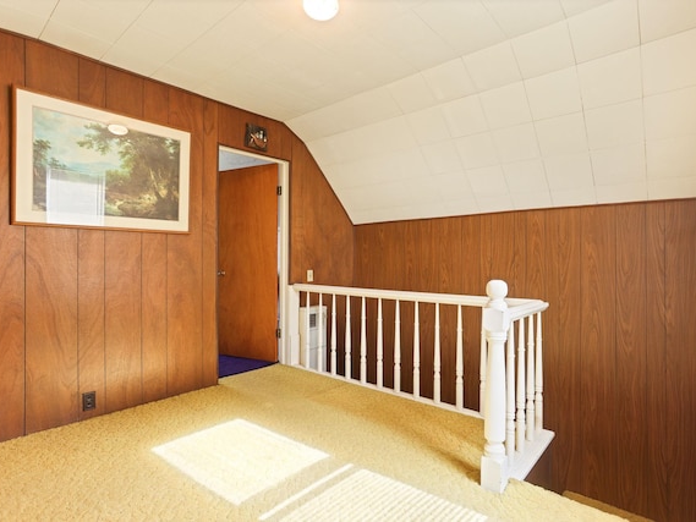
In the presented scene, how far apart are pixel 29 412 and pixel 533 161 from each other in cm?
343

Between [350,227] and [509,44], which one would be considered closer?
[509,44]

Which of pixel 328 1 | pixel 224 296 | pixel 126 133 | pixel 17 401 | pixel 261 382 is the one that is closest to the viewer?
pixel 328 1

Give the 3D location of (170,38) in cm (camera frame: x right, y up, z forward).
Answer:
(-97, 122, 218)

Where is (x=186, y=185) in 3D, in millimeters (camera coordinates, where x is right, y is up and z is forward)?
(-1139, 536, 2802)

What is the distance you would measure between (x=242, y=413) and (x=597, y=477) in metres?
2.51

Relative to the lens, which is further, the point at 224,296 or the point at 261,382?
the point at 224,296

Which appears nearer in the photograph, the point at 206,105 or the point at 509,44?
the point at 509,44

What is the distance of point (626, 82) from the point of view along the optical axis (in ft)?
6.95

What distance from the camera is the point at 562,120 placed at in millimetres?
2432

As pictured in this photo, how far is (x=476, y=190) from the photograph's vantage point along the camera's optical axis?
3150mm

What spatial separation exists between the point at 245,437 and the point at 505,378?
1367mm

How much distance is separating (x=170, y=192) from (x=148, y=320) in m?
0.88

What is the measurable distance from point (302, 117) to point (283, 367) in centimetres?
214

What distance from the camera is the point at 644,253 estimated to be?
262 centimetres

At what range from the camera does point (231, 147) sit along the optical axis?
3.11 meters

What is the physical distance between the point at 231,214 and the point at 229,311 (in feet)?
3.16

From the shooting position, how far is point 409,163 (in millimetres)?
3274

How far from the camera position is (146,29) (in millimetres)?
2103

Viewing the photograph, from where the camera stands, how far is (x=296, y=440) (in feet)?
6.75

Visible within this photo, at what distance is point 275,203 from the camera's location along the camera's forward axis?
3.54m

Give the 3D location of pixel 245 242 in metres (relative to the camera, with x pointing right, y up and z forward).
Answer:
(-0.98, 0.18, 3.79)

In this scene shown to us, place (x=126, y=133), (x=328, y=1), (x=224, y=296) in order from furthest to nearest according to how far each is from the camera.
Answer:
(x=224, y=296) > (x=126, y=133) > (x=328, y=1)
